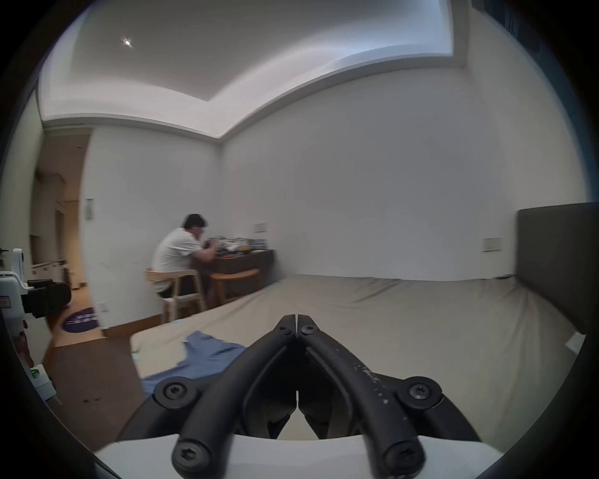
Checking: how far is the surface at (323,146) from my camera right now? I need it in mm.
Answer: 1452
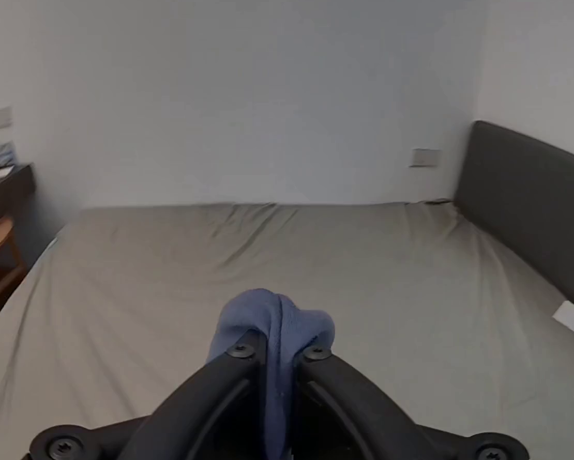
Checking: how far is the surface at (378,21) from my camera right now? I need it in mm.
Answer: 1027
